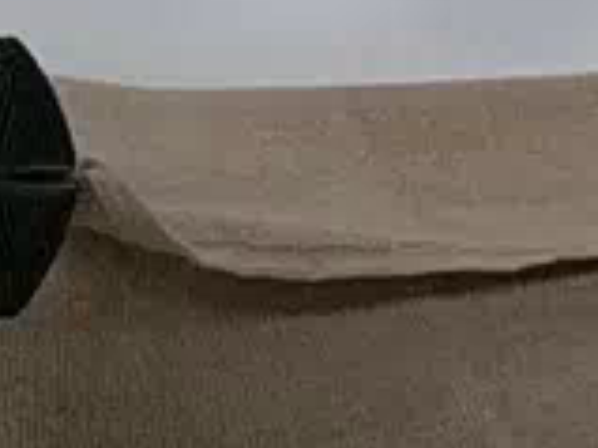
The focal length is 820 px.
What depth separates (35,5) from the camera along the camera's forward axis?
0.384m

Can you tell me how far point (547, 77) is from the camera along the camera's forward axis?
0.396 m

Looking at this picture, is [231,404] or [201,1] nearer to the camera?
[231,404]

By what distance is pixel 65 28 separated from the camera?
0.376 metres

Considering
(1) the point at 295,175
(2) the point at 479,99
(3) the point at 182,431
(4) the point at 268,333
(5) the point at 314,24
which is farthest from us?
(5) the point at 314,24

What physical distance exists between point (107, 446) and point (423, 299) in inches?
4.55

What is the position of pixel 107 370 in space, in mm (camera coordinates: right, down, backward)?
(-57, 43, -250)

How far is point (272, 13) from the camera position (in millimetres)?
415

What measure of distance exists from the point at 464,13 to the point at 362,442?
0.284m

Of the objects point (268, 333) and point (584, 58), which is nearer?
point (268, 333)

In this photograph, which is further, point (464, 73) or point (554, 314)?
point (464, 73)

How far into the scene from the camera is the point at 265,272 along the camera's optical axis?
27.7 cm

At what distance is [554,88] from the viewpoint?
38.5 cm

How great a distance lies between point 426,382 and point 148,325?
90 millimetres

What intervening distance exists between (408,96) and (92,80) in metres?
0.139

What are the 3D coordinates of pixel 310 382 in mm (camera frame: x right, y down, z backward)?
(4, 49, -257)

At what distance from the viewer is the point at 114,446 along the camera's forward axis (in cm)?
23.3

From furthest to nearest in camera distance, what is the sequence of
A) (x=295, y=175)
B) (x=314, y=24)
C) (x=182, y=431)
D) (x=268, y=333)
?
(x=314, y=24) → (x=295, y=175) → (x=268, y=333) → (x=182, y=431)

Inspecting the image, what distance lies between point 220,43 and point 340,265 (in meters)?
0.152

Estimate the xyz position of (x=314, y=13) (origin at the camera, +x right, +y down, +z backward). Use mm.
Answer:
(8, -111, -422)

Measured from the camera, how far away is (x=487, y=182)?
33.7cm

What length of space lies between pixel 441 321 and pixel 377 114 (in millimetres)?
112

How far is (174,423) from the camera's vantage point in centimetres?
24.1
